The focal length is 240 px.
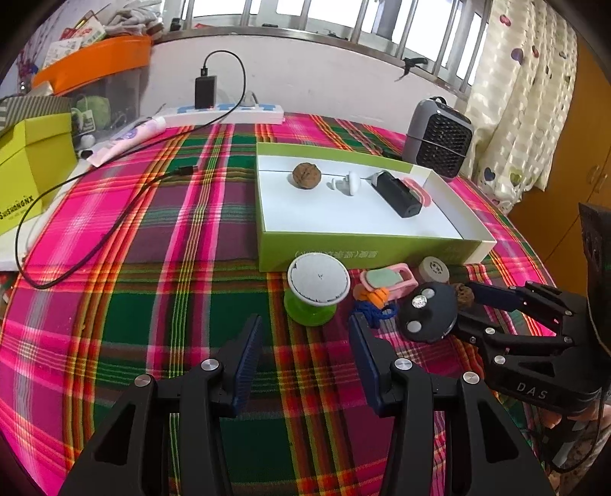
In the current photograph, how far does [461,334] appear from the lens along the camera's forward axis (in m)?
0.123

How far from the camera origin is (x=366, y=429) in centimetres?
9.8

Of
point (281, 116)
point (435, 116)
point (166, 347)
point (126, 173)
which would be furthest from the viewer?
point (281, 116)

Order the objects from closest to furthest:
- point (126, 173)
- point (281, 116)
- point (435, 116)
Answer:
point (126, 173) < point (435, 116) < point (281, 116)

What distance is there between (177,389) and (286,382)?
61 mm

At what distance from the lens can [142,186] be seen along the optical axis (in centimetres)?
19.7

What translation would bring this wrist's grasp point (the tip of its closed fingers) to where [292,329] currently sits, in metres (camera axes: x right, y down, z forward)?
(-0.007, 0.006, 0.002)

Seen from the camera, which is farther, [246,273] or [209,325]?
[246,273]

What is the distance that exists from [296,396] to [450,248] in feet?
0.548

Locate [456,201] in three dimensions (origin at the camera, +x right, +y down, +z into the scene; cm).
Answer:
(18.7, -7.1, 24.2)

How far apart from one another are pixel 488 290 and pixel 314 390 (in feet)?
0.524

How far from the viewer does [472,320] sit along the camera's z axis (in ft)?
0.399

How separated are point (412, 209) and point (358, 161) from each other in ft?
0.280

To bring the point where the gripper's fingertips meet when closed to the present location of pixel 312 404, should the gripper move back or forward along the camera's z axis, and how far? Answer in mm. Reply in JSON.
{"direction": "back", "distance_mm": 25}

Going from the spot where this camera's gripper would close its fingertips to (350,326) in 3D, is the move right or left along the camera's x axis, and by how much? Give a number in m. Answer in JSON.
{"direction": "right", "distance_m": 0.023}

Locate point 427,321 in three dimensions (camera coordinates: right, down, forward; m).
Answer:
(0.077, 0.039, 0.130)

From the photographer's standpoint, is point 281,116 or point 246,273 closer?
point 246,273

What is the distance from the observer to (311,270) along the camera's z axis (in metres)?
0.124

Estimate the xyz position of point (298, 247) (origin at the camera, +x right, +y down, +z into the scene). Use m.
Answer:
(-0.004, -0.007, 0.141)

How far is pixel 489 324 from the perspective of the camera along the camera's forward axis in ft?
0.365

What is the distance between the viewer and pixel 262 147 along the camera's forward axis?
0.731ft

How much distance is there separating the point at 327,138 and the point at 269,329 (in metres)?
0.351

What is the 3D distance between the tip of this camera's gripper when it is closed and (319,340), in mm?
15

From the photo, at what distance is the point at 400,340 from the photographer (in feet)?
0.455

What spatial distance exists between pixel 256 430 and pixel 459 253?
21.0 cm

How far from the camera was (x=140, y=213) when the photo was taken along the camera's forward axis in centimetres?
17.2

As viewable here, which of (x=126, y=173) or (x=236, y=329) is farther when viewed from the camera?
(x=126, y=173)
